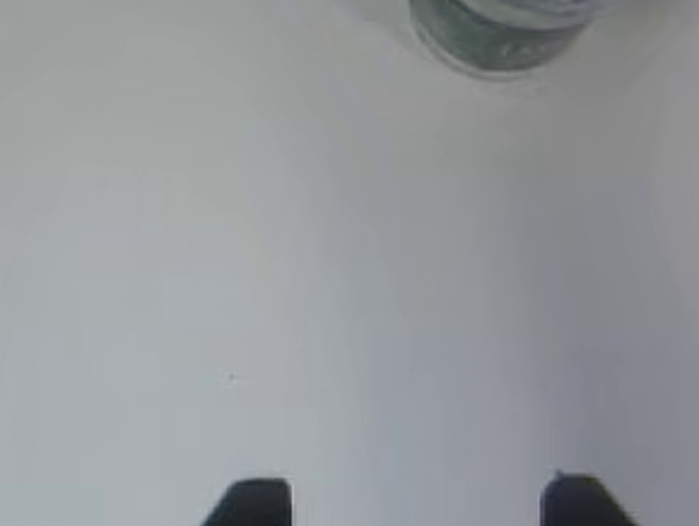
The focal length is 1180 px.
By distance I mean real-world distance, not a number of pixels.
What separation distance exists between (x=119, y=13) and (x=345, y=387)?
0.474ft

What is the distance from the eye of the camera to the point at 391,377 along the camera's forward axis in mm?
390

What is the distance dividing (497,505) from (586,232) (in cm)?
9.5

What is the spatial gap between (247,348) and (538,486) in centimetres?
10.6

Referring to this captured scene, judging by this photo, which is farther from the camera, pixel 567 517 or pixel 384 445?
pixel 384 445

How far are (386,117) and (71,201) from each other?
108 mm

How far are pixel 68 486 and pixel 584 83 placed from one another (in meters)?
0.215

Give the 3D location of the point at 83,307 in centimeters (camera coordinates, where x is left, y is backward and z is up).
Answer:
(8.7, -39.2, -1.5)

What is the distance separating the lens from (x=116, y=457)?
0.390 meters

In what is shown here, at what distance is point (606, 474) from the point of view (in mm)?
389

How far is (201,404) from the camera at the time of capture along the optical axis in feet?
1.280

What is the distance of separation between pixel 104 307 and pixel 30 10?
101 mm

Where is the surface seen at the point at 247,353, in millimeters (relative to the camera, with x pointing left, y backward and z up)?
(34, -391, -30)

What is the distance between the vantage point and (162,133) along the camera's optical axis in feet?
1.291

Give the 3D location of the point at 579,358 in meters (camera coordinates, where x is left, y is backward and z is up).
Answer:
(-0.076, -0.391, -0.032)

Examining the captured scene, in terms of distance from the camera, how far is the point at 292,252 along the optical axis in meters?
0.392

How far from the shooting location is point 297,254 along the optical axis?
15.43 inches

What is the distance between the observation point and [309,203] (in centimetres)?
39.3

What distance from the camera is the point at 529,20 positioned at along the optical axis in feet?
1.011
